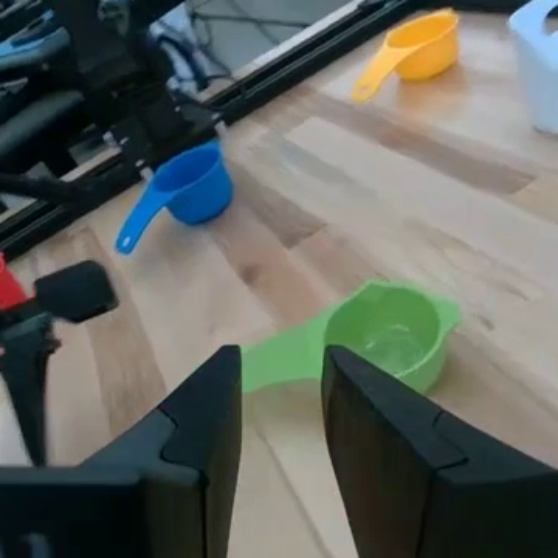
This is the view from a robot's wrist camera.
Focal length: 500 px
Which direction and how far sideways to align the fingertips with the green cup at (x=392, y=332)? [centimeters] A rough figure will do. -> 8 cm to the right
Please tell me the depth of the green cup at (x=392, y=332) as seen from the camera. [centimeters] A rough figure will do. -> 29 cm
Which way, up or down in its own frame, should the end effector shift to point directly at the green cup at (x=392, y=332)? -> down
